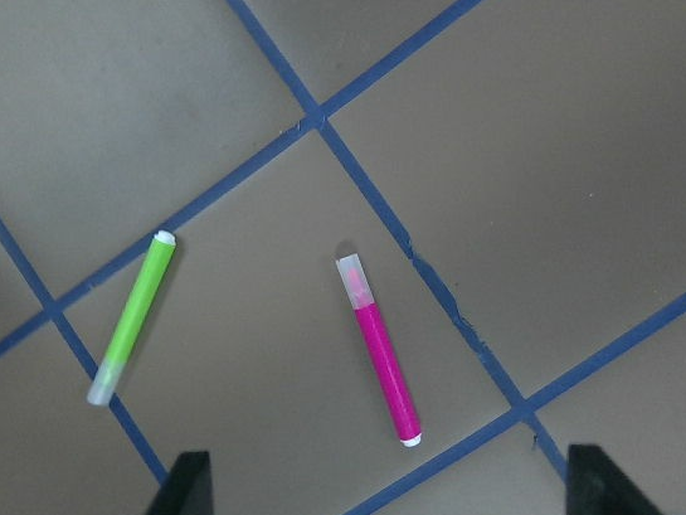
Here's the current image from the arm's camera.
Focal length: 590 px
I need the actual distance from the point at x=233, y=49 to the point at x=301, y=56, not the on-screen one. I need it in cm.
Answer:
4.8 centimeters
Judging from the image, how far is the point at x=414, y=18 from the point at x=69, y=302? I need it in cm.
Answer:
31.5 centimeters
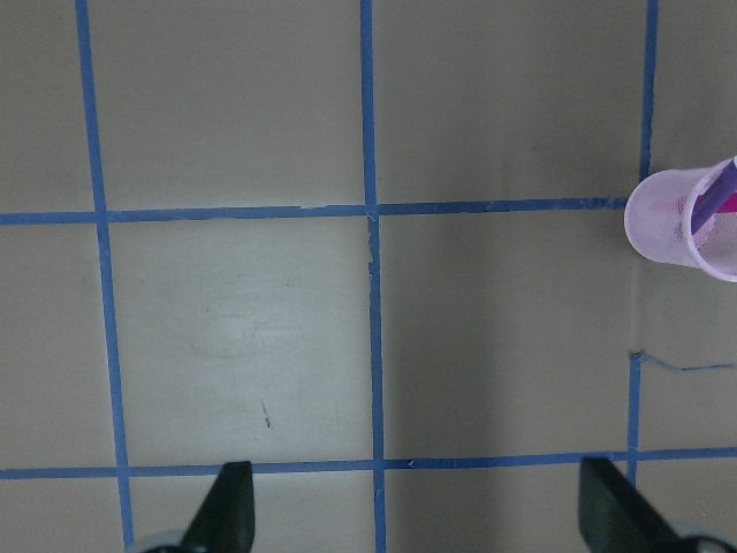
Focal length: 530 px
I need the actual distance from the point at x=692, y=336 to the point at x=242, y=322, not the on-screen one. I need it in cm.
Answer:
41.6 centimeters
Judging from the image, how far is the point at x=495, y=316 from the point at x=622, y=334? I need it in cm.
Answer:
11.9 centimeters
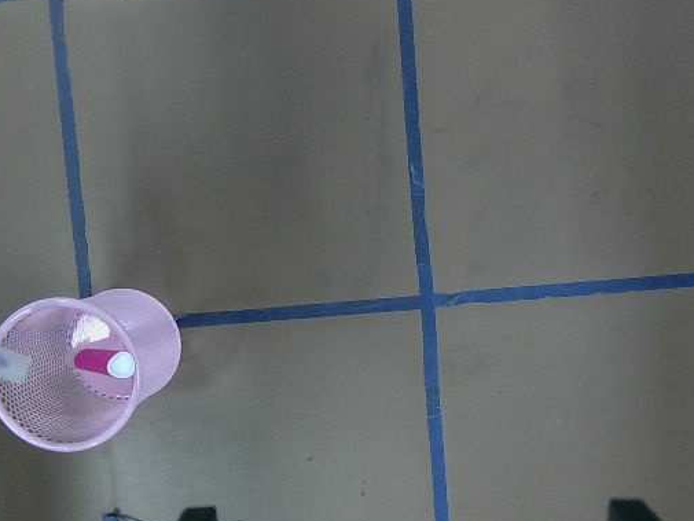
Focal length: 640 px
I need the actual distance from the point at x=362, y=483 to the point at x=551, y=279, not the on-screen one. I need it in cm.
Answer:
20.3 centimeters
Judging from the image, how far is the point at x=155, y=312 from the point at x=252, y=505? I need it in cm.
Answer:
16.0 centimeters
